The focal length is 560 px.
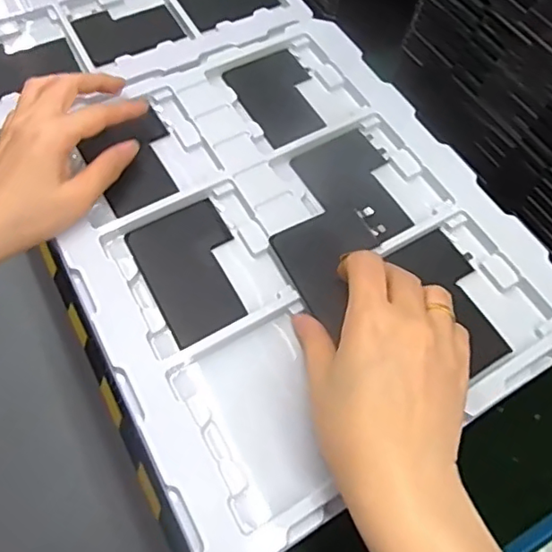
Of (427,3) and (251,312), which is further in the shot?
(427,3)

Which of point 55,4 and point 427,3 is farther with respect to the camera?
point 55,4

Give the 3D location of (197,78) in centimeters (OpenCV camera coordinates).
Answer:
(-6.3, -15.8, 42.5)

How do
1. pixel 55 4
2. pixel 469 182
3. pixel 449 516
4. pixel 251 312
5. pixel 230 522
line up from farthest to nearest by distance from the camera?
pixel 55 4 → pixel 469 182 → pixel 251 312 → pixel 230 522 → pixel 449 516

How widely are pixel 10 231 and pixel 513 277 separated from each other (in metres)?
0.320

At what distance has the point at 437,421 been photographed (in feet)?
0.893

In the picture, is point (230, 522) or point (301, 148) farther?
point (301, 148)

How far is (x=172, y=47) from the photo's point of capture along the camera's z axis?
467mm

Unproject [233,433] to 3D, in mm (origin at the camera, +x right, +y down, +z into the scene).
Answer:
(-25, 86, 327)

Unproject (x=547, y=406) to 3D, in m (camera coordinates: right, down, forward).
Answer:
(0.194, 0.090, 0.430)

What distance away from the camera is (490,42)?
1.231 ft

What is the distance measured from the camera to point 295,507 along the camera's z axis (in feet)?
1.010

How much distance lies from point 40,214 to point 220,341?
0.444ft

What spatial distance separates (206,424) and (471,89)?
299 mm

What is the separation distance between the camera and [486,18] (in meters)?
0.372

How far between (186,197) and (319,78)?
0.159 metres

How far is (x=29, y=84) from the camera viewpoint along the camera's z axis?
0.354m

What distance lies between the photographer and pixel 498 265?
1.252 feet

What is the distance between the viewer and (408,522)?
0.249 metres

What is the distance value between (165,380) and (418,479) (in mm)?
145

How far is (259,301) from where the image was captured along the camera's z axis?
356 mm

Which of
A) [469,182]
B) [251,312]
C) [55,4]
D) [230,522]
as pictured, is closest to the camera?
[230,522]

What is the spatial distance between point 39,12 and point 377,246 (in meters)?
0.373
